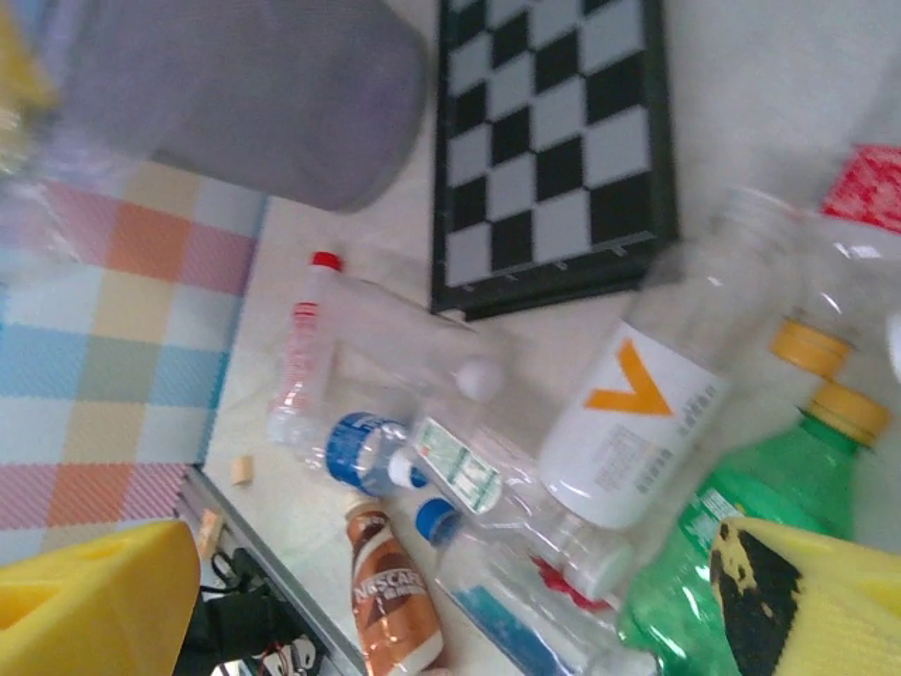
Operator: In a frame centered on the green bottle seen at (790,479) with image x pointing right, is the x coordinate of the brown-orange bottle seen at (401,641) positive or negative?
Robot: negative
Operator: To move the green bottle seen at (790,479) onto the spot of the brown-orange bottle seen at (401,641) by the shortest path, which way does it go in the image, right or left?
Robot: left
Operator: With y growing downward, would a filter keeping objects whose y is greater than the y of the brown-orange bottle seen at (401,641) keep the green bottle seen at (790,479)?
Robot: no
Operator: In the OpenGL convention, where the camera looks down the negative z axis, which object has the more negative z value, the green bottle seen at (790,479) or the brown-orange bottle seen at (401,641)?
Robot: the brown-orange bottle
